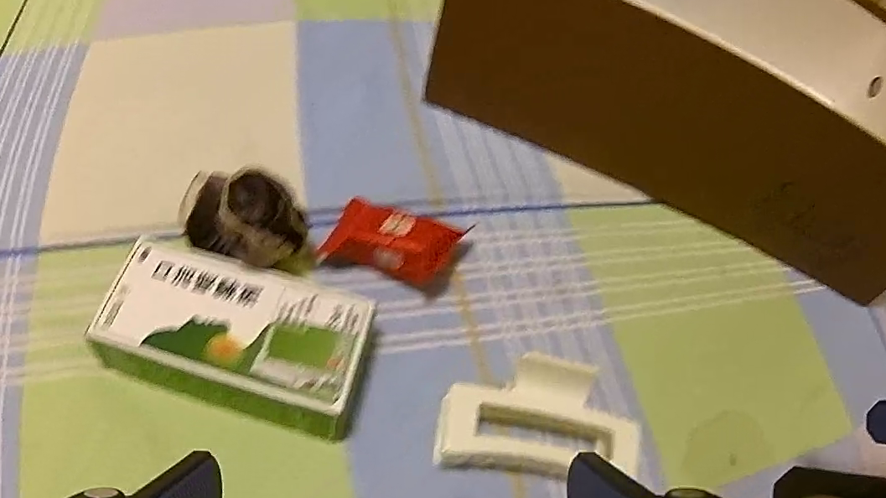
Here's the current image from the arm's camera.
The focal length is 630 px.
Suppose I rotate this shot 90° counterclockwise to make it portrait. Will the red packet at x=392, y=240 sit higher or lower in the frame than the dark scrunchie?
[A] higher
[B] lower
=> [A]
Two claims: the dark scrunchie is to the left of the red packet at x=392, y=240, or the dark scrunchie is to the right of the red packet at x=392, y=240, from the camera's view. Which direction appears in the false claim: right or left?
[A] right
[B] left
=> [A]
